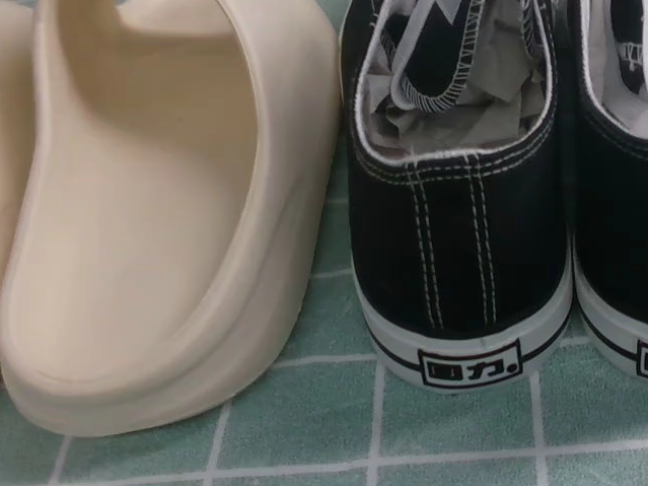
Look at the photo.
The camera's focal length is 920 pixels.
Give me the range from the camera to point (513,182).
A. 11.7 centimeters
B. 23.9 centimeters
B. 23.9 centimeters
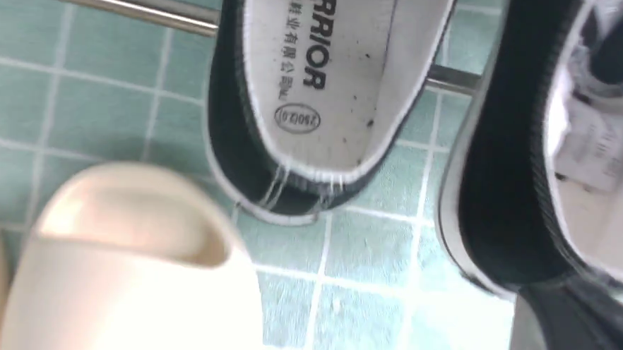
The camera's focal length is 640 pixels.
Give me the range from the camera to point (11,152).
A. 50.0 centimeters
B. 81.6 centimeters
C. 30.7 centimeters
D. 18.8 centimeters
C. 30.7 centimeters
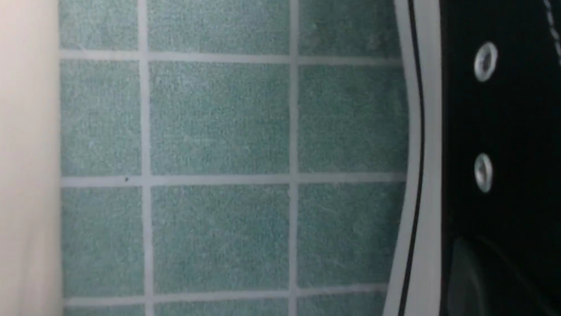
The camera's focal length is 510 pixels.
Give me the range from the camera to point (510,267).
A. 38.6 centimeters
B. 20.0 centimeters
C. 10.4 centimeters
C. 10.4 centimeters
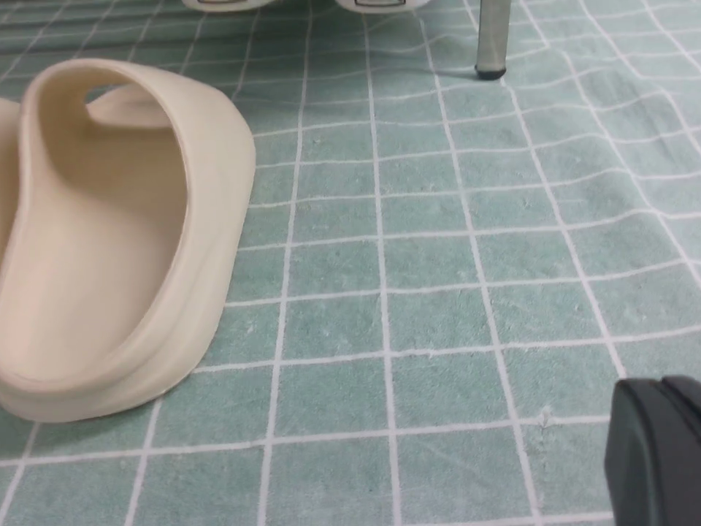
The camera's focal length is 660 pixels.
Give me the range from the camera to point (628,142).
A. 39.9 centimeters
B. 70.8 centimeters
A. 39.9 centimeters
